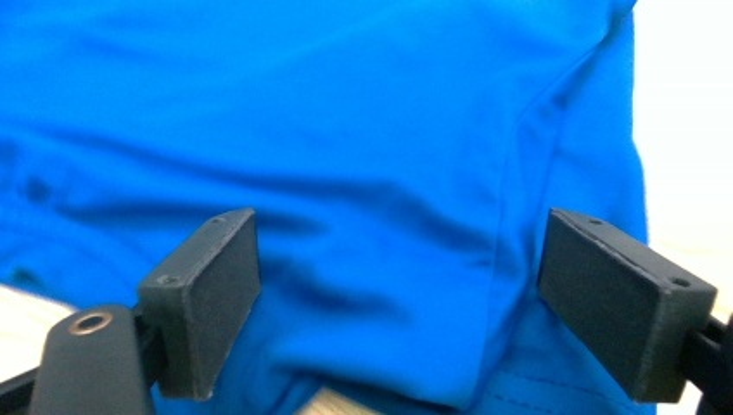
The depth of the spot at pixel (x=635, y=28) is 154 mm.
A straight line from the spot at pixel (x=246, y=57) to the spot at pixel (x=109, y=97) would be 52 mm long.
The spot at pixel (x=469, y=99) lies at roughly 127 mm from the camera.
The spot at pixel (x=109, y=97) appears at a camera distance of 138 mm.
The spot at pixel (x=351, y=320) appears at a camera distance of 91 mm.
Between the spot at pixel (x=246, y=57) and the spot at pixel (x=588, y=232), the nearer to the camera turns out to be the spot at pixel (x=588, y=232).
